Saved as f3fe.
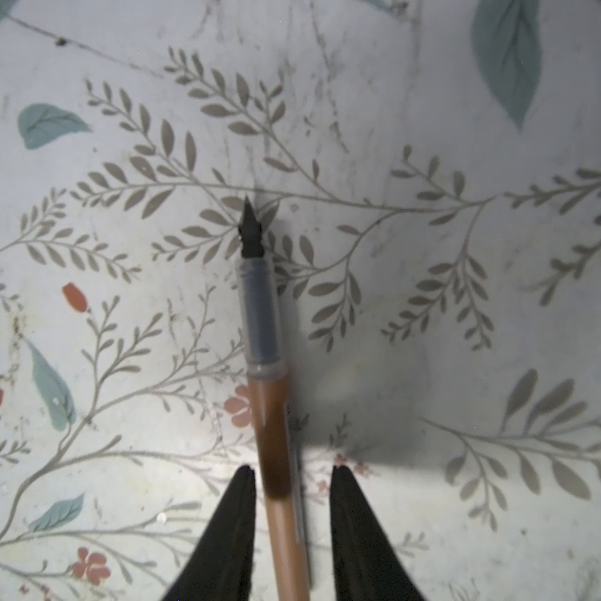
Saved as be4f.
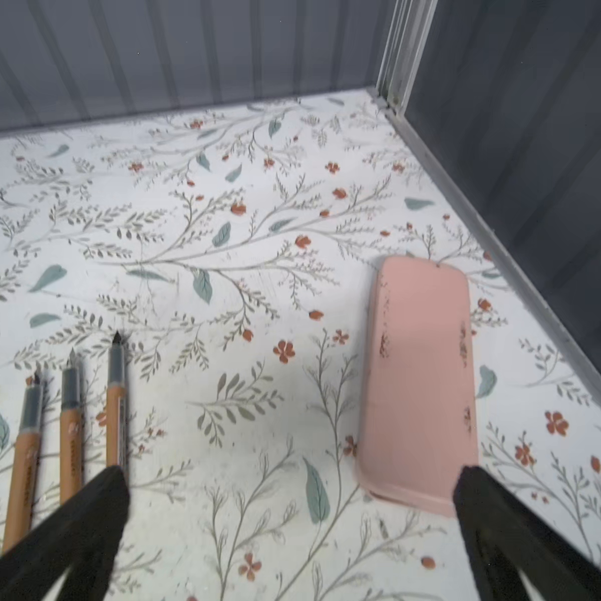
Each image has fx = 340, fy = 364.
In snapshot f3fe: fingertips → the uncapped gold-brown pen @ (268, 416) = 20 mm
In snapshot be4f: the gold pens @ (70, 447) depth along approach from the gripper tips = 85 mm
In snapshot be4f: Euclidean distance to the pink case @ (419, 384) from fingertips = 147 mm
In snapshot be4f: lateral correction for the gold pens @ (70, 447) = left
